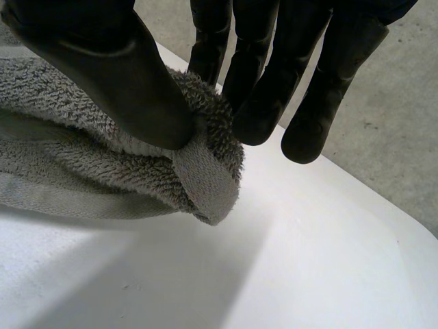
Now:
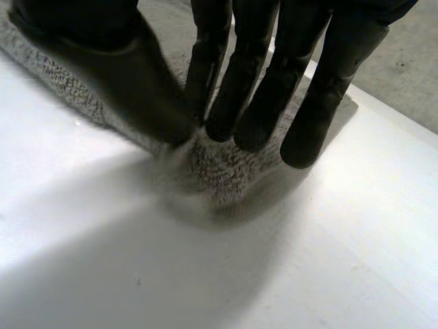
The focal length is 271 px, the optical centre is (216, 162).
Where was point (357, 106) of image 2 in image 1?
hidden
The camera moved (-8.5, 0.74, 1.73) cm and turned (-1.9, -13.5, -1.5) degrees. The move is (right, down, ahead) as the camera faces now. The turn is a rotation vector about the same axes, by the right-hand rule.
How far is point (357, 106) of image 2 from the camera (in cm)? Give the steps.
In image 1: hidden, so can't triangulate
Estimated depth: about 49.6 cm
